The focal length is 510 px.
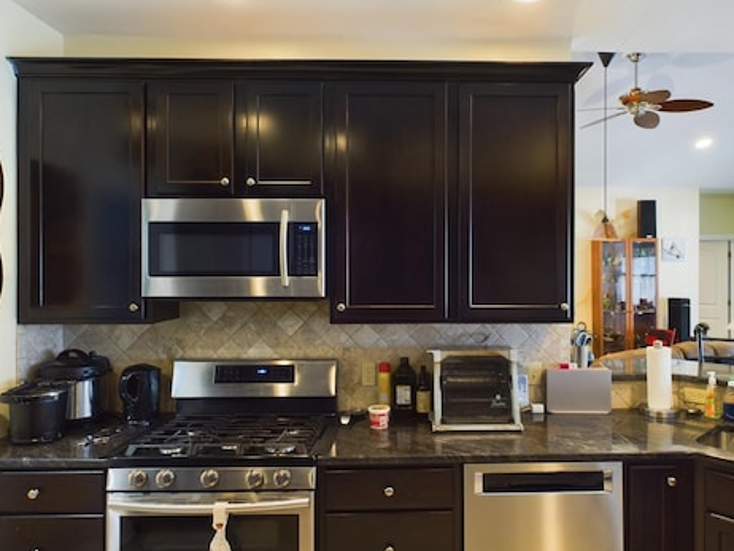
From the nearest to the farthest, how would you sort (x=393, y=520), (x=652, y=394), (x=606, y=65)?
1. (x=393, y=520)
2. (x=652, y=394)
3. (x=606, y=65)

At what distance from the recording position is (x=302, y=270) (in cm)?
227

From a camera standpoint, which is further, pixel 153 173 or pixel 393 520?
pixel 153 173

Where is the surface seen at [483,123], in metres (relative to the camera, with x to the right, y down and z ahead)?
(0.53, -0.68, 2.25)

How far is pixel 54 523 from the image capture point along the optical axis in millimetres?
2011

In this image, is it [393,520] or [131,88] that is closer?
[393,520]

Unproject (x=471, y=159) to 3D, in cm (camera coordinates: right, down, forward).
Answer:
(47, -52, 225)

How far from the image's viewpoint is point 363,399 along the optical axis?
258cm

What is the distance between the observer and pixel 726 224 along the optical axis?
775 cm

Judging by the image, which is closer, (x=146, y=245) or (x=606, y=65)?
(x=146, y=245)

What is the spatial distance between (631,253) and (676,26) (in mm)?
5306

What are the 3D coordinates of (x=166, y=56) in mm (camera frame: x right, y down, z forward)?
(-959, -1062, 2603)

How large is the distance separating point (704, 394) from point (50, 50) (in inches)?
139

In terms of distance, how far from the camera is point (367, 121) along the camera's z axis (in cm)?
229

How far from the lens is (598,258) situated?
23.0ft

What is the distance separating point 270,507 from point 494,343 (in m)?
1.27

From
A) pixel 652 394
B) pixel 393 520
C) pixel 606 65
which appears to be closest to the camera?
pixel 393 520

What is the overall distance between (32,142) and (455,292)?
6.44ft

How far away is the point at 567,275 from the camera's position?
7.27 feet

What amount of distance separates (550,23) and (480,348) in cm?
153

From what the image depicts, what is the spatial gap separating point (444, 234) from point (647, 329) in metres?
6.05

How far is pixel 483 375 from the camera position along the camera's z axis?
7.53 feet

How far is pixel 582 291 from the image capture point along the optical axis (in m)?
7.20
